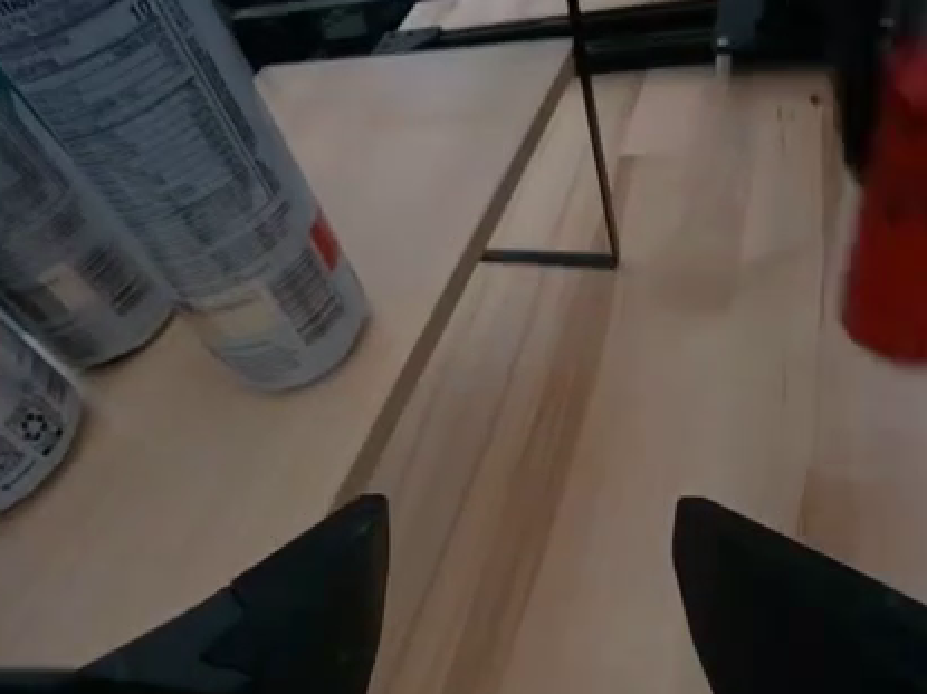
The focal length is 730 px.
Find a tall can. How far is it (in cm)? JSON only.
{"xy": [126, 70], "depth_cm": 16.3}
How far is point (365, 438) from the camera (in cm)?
22.6
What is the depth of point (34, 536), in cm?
23.8
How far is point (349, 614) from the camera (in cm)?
8.2
